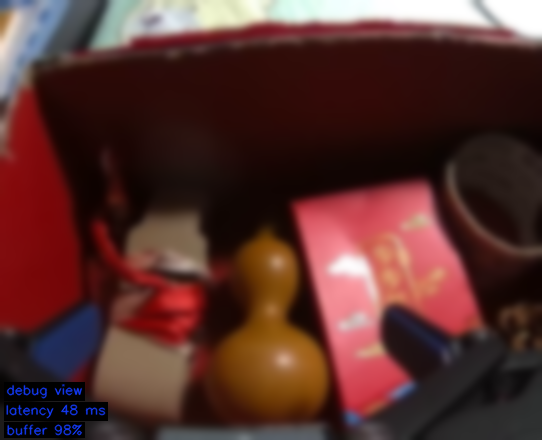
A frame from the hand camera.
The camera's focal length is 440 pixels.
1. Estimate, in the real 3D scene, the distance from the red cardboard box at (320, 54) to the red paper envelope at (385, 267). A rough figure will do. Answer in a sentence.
The estimated distance from the red paper envelope at (385, 267) to the red cardboard box at (320, 54) is 10 centimetres.
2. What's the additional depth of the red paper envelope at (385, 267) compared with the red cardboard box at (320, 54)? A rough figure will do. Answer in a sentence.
From the viewpoint, the red paper envelope at (385, 267) is farther than the red cardboard box at (320, 54) by approximately 3 centimetres.
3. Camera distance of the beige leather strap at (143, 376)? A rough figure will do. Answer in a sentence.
The estimated depth of the beige leather strap at (143, 376) from the camera is 19 centimetres.
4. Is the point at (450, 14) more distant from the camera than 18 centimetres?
Yes.
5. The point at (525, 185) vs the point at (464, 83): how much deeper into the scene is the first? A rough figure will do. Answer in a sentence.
The offset in depth of the point at (525, 185) relative to the point at (464, 83) is 5 centimetres.
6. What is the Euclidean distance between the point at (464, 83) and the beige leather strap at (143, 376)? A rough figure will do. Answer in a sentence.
The point at (464, 83) and the beige leather strap at (143, 376) sit about 21 centimetres from each other.
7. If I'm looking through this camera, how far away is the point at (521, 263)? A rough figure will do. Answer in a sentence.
From the viewpoint of this photo, the point at (521, 263) is 20 centimetres away.
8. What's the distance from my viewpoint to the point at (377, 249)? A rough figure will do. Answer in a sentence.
The z-distance from the camera to the point at (377, 249) is 21 centimetres.
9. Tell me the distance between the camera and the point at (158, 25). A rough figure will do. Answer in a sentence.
The point at (158, 25) appears at a camera distance of 37 centimetres.
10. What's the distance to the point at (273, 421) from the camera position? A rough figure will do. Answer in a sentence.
The point at (273, 421) has a depth from the camera of 17 centimetres.
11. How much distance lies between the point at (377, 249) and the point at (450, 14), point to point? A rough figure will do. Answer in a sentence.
The point at (450, 14) lies at a distance from the point at (377, 249) of about 31 centimetres.
